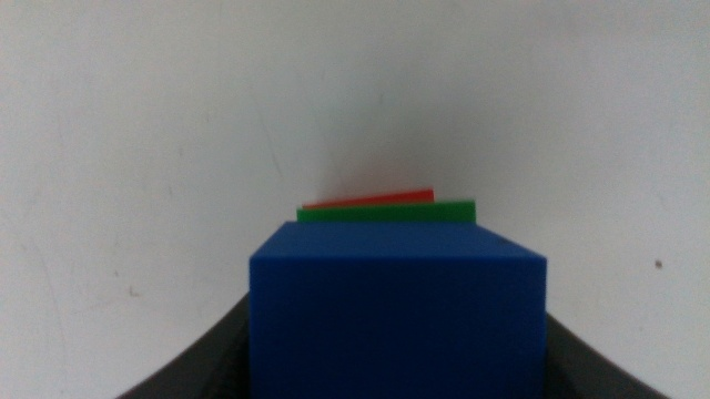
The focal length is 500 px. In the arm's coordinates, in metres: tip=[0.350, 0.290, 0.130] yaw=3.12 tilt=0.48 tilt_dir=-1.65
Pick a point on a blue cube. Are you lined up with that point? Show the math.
Blue cube: pixel (396, 310)
Going straight down, the gripper lands at: (378, 337)
Gap right in the picture: about 0.003 m
Gap up in the picture: about 0.008 m
Picture right, in the arm's axes = (cos(yaw), sin(yaw)) = (cos(3.12), sin(3.12)) = (-1.000, 0.022)
Picture up, in the arm's axes = (-sin(yaw), cos(yaw)) = (-0.022, -1.000)
Move = gap right * picture right + gap up * picture up = 0.003 * (-1.000, 0.022) + 0.008 * (-0.022, -1.000) = (-0.003, -0.008) m
Goal = tip + move = (0.350, 0.290) + (-0.003, -0.008) = (0.347, 0.282) m
Length of the move = sqrt((-0.003)^2 + (-0.008)^2) = 0.009 m
Lined up (within 0.02 m)? 0.009 < 0.02, so yes
